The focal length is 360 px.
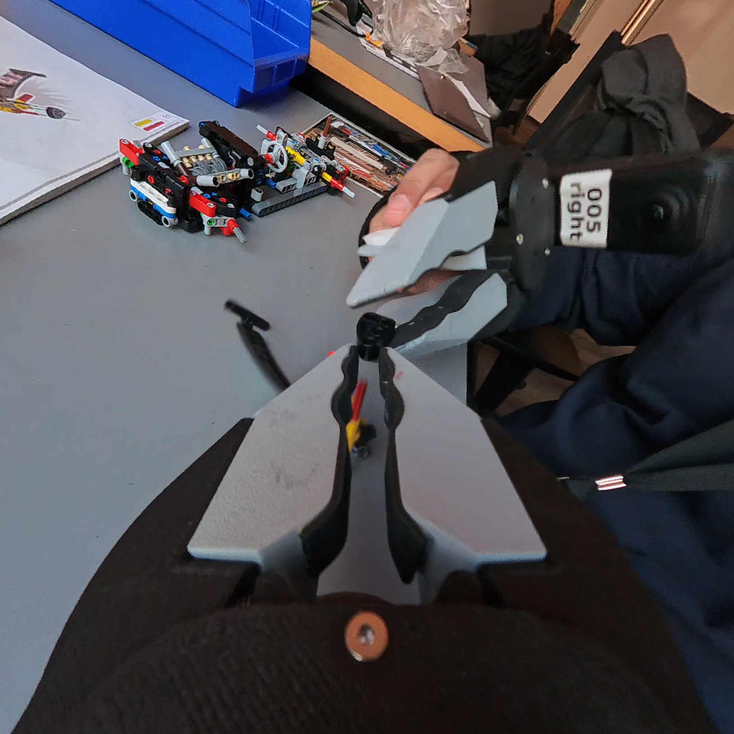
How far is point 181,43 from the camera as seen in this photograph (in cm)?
42.6

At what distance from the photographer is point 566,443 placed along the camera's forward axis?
29.0cm

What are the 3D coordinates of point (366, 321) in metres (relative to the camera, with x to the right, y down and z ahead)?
(0.000, -0.018, 0.149)

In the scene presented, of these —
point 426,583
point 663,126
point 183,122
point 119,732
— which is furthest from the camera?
point 663,126

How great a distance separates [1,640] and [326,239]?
340 millimetres

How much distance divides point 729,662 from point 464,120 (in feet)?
2.331

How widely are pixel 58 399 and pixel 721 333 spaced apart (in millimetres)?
411

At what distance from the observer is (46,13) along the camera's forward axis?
410 millimetres

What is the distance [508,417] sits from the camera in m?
0.363

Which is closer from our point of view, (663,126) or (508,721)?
(508,721)

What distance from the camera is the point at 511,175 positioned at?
19.4 centimetres

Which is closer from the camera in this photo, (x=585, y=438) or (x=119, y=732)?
(x=119, y=732)

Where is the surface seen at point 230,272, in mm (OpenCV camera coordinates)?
(-104, -71, 280)

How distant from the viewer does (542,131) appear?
46.70 inches

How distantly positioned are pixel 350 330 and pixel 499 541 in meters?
0.242

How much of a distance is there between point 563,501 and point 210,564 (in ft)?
0.224

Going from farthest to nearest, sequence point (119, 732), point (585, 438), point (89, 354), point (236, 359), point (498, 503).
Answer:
1. point (585, 438)
2. point (236, 359)
3. point (89, 354)
4. point (498, 503)
5. point (119, 732)

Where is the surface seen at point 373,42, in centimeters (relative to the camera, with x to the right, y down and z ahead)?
(1.3, -61.3, 71.8)

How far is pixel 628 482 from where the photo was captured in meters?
0.234

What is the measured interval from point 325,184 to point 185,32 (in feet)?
0.739

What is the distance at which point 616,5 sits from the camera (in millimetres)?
4945

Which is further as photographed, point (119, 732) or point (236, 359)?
point (236, 359)

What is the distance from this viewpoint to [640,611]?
0.177ft
